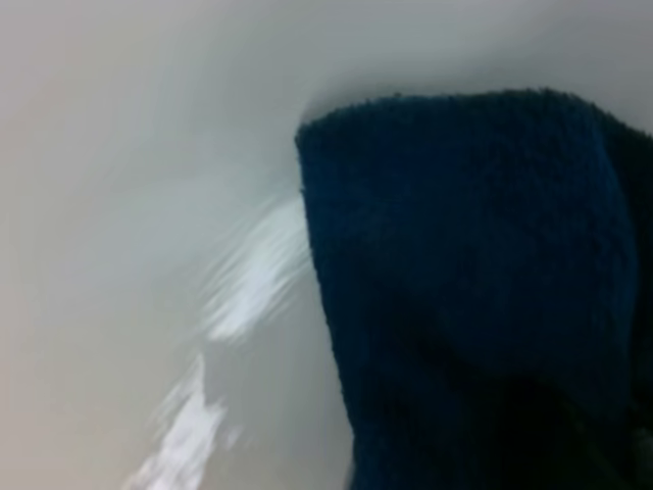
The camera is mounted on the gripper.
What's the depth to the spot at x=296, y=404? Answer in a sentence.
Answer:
Along the camera's viewing axis, the spot at x=296, y=404 is 4.8 in out.
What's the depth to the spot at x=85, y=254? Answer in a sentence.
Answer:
Along the camera's viewing axis, the spot at x=85, y=254 is 4.5 in out.
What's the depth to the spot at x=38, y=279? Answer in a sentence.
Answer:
Along the camera's viewing axis, the spot at x=38, y=279 is 4.5 in out.
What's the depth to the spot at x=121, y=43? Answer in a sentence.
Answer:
Along the camera's viewing axis, the spot at x=121, y=43 is 4.3 in out.
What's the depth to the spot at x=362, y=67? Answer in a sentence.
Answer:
Along the camera's viewing axis, the spot at x=362, y=67 is 4.4 in out.
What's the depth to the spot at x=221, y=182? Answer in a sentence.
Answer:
Along the camera's viewing axis, the spot at x=221, y=182 is 4.5 in out.
